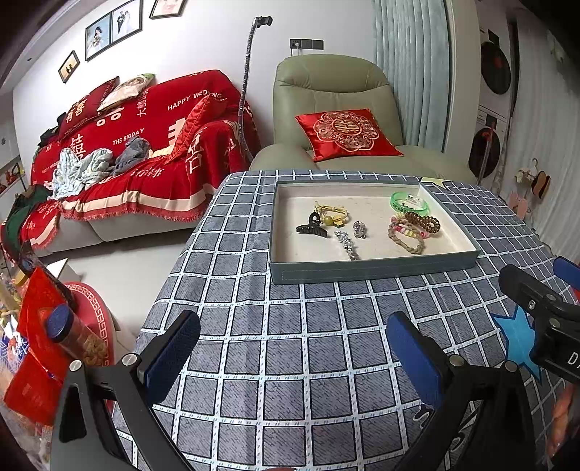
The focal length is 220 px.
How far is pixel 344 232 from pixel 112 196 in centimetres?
116.9

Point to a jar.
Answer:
[69,337]

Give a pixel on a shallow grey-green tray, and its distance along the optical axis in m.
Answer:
[373,270], 0.243 m

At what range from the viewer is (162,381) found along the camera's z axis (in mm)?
63

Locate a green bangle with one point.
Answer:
(410, 204)

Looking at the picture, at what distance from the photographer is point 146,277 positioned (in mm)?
1009

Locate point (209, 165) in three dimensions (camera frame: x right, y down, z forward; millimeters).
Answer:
(-343, -340, 837)

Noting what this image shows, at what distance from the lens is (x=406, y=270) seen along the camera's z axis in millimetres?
245

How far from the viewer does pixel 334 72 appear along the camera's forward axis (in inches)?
39.50

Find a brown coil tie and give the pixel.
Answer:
(422, 222)

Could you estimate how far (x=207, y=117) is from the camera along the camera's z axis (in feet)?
2.851

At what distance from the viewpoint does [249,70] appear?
1249mm

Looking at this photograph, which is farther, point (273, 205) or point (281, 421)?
point (273, 205)

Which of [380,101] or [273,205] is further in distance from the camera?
[380,101]

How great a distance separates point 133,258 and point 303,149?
1.181 meters

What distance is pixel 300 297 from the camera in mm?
241

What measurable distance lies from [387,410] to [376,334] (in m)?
0.080

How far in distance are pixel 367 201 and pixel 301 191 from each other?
0.123m

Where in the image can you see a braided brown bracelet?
(404, 239)

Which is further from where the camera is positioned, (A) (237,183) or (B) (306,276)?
(A) (237,183)

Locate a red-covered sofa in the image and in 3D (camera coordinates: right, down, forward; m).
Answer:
[160,130], at (-0.907, -0.807, 1.182)

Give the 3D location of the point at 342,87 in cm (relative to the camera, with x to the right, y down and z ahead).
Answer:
(29.1, -94.6, 105.0)

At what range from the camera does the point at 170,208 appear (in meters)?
0.918
